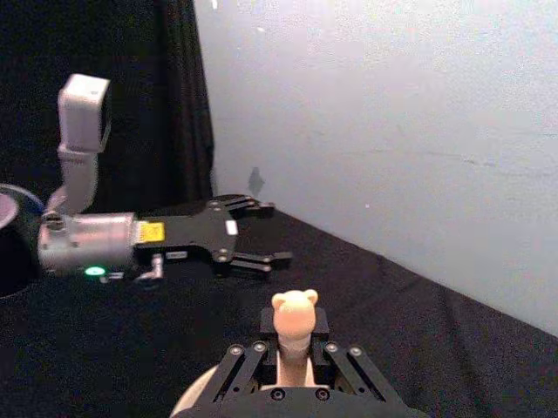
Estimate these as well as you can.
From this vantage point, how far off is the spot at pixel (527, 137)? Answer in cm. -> 36.3 centimetres.
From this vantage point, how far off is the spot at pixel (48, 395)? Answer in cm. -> 31.7 centimetres.
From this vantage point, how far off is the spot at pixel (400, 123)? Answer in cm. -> 48.0 centimetres.
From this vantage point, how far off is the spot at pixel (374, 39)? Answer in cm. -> 48.1 centimetres.
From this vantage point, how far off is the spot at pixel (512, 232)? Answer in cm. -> 39.7 centimetres.
